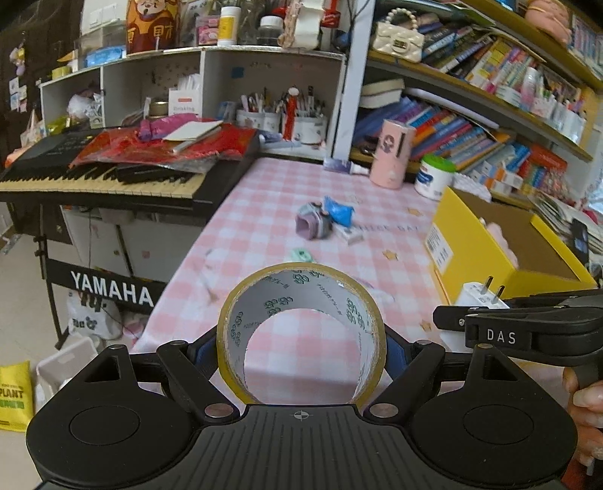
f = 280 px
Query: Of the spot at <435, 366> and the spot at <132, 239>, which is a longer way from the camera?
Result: The spot at <132, 239>
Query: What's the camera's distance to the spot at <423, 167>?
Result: Approx. 25.5 inches
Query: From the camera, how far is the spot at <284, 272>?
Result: Approx. 5.7 inches
